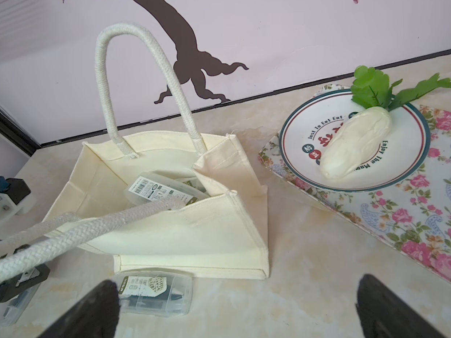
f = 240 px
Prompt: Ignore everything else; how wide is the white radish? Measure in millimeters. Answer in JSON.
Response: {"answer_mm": 56}

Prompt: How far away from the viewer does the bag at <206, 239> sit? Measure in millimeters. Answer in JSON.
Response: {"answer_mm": 259}

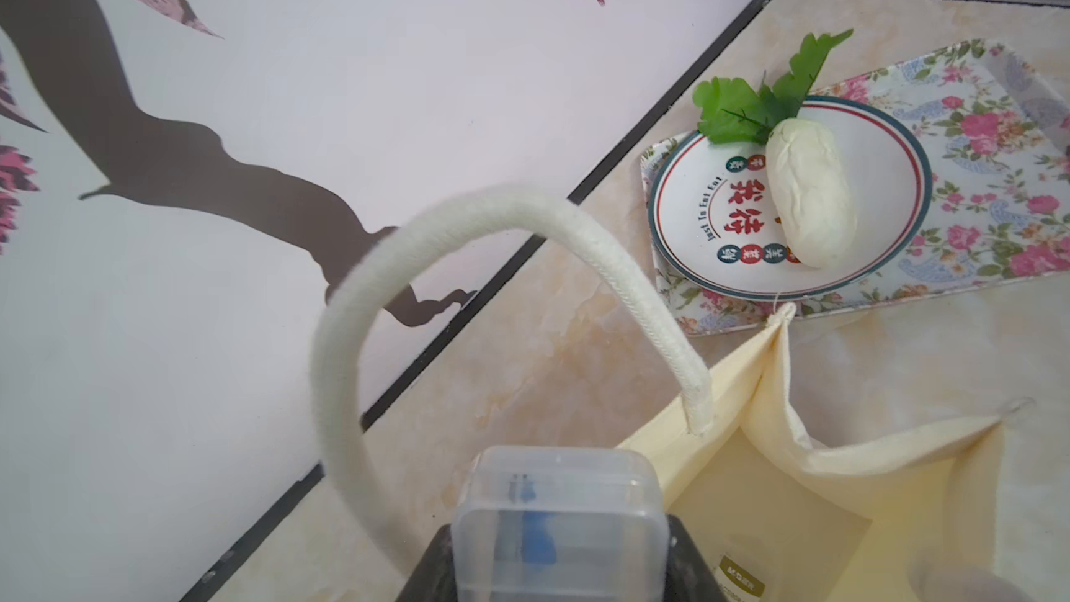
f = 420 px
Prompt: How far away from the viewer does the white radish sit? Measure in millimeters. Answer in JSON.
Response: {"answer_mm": 298}

